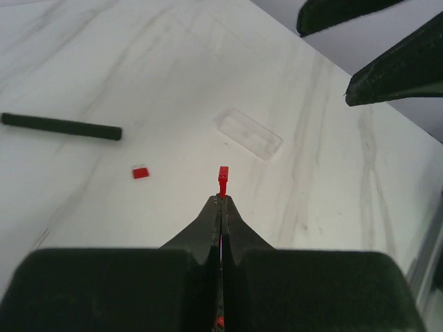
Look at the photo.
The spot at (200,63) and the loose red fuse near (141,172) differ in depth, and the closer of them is the loose red fuse near (141,172).
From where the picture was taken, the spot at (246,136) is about 42 cm away.
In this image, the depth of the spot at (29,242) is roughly 27 cm.
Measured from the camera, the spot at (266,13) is 67 cm away.
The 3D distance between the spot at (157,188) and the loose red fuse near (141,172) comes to 3 cm.
